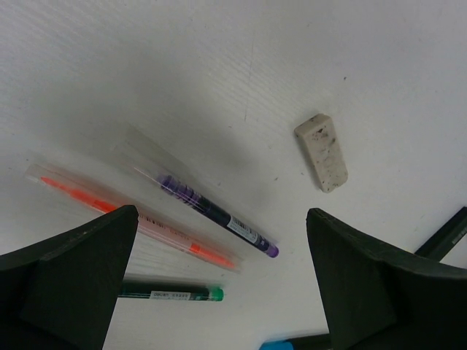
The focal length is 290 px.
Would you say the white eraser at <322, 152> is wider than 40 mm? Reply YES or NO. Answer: NO
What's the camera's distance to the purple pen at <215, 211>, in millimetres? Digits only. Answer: 180
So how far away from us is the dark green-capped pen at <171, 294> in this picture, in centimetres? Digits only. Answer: 20
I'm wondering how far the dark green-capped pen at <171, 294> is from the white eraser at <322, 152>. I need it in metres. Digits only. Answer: 0.14
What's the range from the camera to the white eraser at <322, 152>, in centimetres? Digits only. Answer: 18
